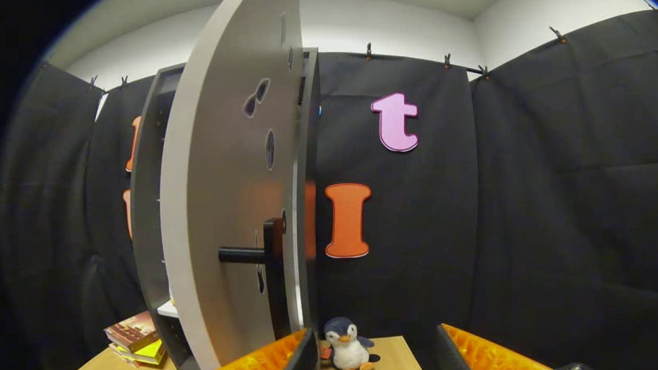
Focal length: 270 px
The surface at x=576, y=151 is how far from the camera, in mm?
approx. 625 millimeters
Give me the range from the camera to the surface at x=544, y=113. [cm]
approx. 76.2 centimeters
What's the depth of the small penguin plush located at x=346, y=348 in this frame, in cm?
approx. 63.3 centimeters
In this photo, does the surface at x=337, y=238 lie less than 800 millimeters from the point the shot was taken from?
no
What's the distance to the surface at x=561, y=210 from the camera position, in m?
approx. 0.675 meters
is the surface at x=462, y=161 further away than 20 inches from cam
yes
